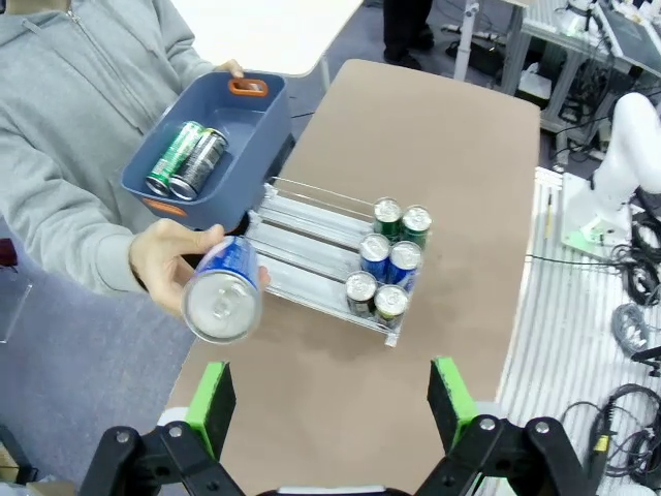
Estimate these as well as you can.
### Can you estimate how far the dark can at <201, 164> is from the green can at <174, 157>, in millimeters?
Approximately 51 mm.

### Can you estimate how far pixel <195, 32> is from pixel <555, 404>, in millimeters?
Approximately 1701 mm.

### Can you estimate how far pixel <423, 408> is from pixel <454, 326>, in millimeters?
Approximately 169 mm.

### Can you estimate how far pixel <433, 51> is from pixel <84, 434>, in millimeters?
Approximately 3252 mm.

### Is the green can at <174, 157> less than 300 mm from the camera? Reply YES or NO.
NO.

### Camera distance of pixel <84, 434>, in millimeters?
Approximately 1442 mm.

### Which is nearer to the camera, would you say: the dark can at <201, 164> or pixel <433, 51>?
The dark can at <201, 164>.

